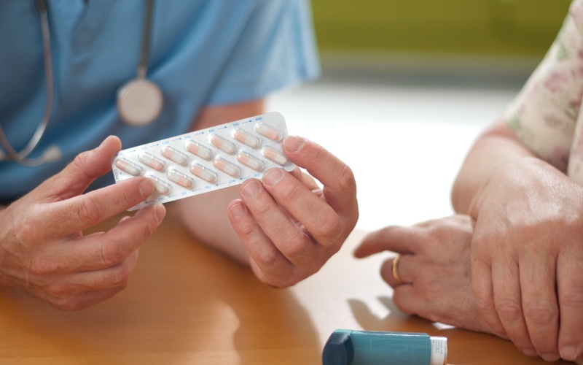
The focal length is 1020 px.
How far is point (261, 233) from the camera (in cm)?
74.5
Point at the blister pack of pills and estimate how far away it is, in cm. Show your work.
Pixel: (206, 158)
Opposite edges: (116, 179), (286, 133)
Apparent size = √((286 - 116)² + (179 - 133)²) = 176 px
True size ≈ 12.8 cm
Distance = focal length × true size / apparent size = 1020 × 12.8 / 176 = 74.2 cm
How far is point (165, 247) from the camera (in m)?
0.88
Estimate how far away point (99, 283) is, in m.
0.74
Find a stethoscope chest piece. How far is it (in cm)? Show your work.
Pixel: (139, 102)
Opposite edges: (125, 122), (153, 82)
Apparent size = √((153 - 125)² + (122 - 82)²) = 49 px
True size ≈ 4.3 cm
Distance = focal length × true size / apparent size = 1020 × 4.3 / 49 = 89.5 cm
